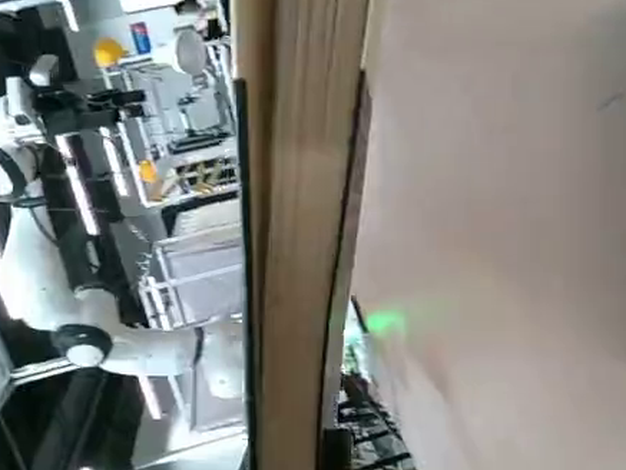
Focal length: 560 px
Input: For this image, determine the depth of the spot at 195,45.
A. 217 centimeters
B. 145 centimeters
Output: B. 145 centimeters
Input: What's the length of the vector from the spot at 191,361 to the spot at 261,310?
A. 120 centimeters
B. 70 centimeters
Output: A. 120 centimeters
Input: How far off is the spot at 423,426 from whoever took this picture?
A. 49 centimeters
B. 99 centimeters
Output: B. 99 centimeters
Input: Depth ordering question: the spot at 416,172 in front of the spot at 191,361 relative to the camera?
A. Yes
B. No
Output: A. Yes
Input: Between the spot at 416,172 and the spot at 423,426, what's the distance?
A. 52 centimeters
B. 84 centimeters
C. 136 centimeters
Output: A. 52 centimeters
